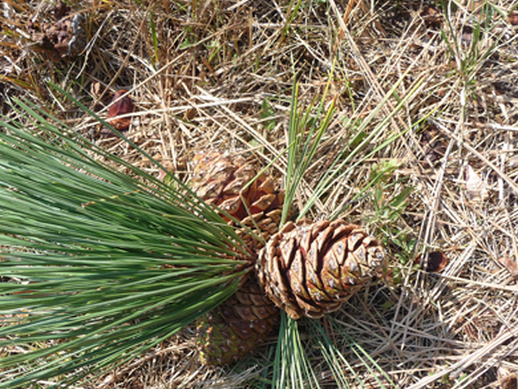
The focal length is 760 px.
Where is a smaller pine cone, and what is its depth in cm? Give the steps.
Location: (318, 266)
Endpoints: (259, 282), (381, 248)
Span in the image = sqrt((381 - 259)**2 + (282 - 248)**2) = 127 px
Physical span ~ 8.7 cm
Depth = focal length * physical span / span in the image = 760 * 8.7 / 127 = 52.1 cm
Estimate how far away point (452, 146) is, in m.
0.582
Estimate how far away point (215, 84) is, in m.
0.651
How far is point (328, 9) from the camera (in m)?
0.616
